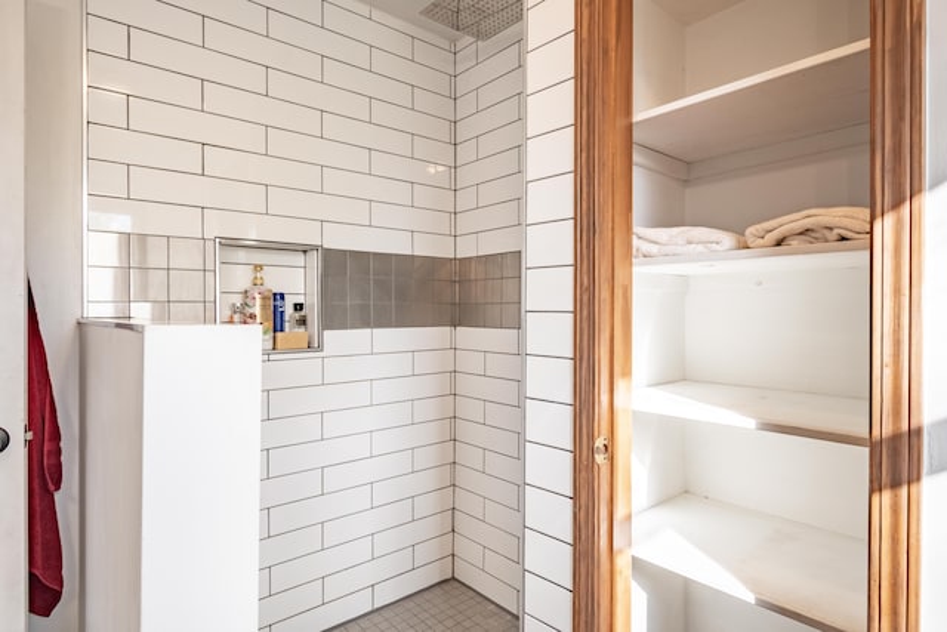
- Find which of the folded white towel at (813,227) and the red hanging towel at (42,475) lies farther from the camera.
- the red hanging towel
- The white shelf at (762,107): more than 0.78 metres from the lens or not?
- yep
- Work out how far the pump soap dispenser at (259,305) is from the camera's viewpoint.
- 2.12 metres
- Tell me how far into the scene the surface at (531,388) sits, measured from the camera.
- 1.49 metres
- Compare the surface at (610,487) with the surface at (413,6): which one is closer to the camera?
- the surface at (610,487)
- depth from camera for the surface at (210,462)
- 1.21 metres
